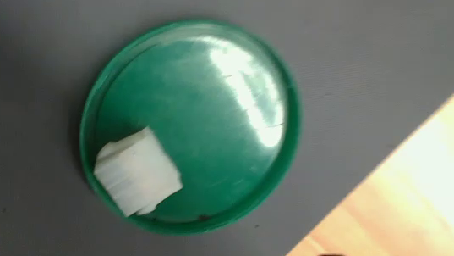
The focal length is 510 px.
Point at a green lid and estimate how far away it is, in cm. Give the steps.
Position in the image: (202, 82)
Edge pixels: (117, 55), (262, 200)
Size in the image = √((262 − 117)² + (200 − 55)²) = 205 px
Actual size ≈ 8.8 cm
Distance from the camera = focal length × actual size / size in the image = 510 × 8.8 / 205 = 21.9 cm
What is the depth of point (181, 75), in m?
0.201
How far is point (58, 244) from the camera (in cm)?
21.2
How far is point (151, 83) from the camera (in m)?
0.200
